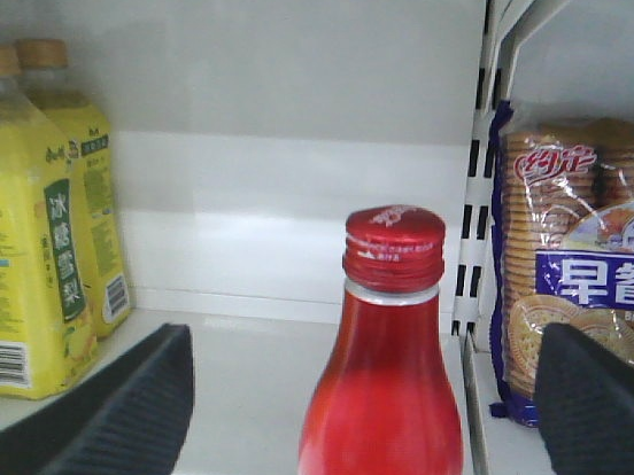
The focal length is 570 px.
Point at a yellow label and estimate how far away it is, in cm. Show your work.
Location: (47, 335)
Edges: (48, 121), (48, 395)
Size in the image = 395 - 121 = 274 px
Actual size: about 16.9 cm
Distance = focal length * actual size / size in the image = 570 * 16.9 / 274 = 35.2 cm
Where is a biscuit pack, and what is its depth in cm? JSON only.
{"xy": [613, 238], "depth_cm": 32.0}
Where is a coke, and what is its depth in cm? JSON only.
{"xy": [381, 435], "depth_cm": 15.4}
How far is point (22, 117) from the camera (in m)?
0.33
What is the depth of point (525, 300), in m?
0.34
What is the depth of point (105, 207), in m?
0.42
